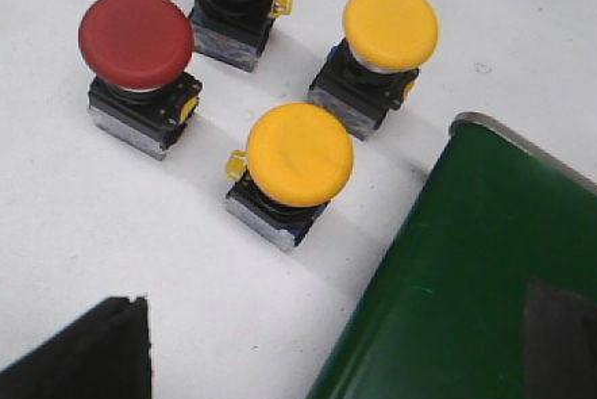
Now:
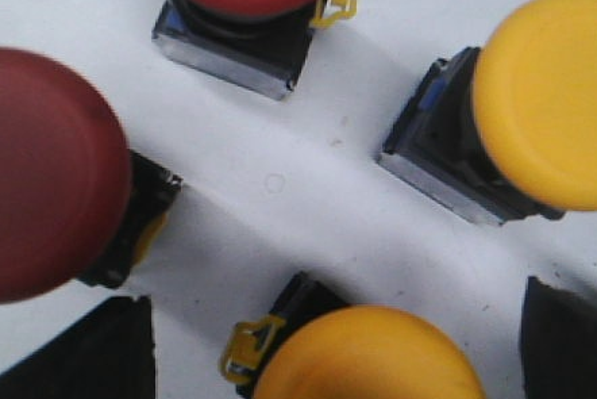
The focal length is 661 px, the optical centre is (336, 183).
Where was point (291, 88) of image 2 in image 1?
[258, 57]
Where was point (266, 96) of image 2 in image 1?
[245, 70]
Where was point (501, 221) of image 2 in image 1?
[375, 124]
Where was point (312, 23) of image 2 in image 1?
[269, 15]
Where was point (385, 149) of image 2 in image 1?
[309, 88]
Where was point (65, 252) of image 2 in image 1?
[167, 67]
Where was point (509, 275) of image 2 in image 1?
[386, 169]
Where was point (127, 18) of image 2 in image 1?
hidden
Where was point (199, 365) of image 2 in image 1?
[206, 211]
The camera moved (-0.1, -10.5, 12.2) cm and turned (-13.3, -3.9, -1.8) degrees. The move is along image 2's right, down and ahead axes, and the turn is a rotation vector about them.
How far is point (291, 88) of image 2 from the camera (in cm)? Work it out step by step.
Match in image 1: (258, 57)
Lens distortion: small
Without the rotation = (258, 57) rotated by (13.3, 3.9, 1.8) degrees = (306, -113)
Shift in y = -113 - 88 = -201 px
Pixels from centre = -113 - 183 = -296 px
Depth = (focal length · move down - pixels from centre · move ahead) / shift = (661 · (-10.5) - (-296) · 12.2) / (-201) = (-6940.5 - (-3611.2)) / (-201) = -3329.3 / (-201) = 16.6 cm
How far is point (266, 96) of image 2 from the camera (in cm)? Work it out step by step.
Match in image 1: (245, 70)
Lens distortion: small
Without the rotation = (245, 70) rotated by (13.3, 3.9, 1.8) degrees = (292, -99)
Shift in y = -99 - 96 = -195 px
Pixels from centre = -99 - 183 = -282 px
Depth = (focal length · move down - pixels from centre · move ahead) / shift = (661 · (-10.5) - (-282) · 12.2) / (-195) = (-6940.5 - (-3440.4)) / (-195) = -3500.1 / (-195) = 17.9 cm
